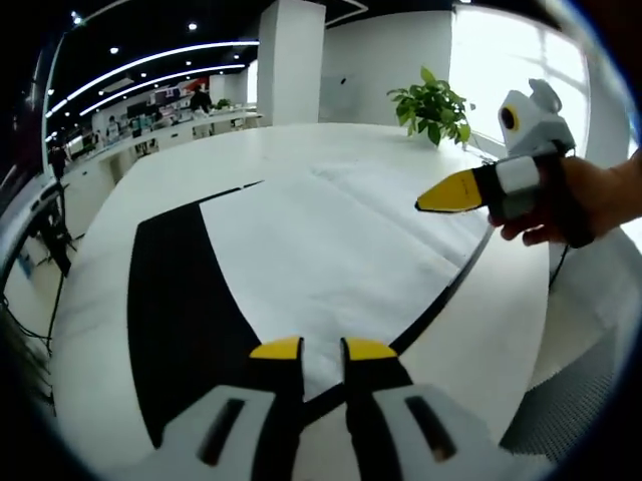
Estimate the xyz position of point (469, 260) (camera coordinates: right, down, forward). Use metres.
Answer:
(0.171, 0.023, 0.202)

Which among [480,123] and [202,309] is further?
[480,123]

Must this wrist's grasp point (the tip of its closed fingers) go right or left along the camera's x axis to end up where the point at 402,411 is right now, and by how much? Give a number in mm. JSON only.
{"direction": "right", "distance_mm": 22}

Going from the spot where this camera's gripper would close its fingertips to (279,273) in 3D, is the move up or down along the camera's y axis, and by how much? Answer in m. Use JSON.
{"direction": "up", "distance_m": 0.030}

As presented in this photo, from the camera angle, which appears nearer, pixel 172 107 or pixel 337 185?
pixel 337 185

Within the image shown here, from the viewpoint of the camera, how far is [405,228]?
0.23 meters

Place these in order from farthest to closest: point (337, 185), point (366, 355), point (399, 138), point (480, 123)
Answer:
point (480, 123) → point (399, 138) → point (337, 185) → point (366, 355)

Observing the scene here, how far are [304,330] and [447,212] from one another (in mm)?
130

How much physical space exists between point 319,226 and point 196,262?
0.453ft

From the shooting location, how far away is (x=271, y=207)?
0.27 metres

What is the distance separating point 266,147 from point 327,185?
0.34 metres

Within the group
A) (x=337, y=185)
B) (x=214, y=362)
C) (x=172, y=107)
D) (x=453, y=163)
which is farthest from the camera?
(x=172, y=107)

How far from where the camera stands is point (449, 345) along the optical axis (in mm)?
127

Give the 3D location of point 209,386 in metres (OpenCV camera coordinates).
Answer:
(-0.073, 0.094, 0.097)

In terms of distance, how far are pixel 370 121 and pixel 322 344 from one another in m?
3.21

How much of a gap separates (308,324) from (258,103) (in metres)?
3.29

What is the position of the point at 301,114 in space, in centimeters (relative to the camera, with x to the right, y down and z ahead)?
(-30.3, -177.1, 259.0)

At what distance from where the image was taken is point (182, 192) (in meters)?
0.31

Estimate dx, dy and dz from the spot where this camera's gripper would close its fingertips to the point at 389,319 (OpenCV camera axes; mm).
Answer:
(46, 0, 28)

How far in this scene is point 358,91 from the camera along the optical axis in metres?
2.60

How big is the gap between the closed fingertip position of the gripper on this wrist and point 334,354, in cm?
1.8

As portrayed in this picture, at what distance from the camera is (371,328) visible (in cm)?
13.8

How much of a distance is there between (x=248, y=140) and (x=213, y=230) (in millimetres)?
547

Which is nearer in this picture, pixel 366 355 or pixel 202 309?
pixel 366 355

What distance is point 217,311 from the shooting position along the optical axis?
14.5cm

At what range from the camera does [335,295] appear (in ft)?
0.53

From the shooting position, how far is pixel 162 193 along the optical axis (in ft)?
1.03
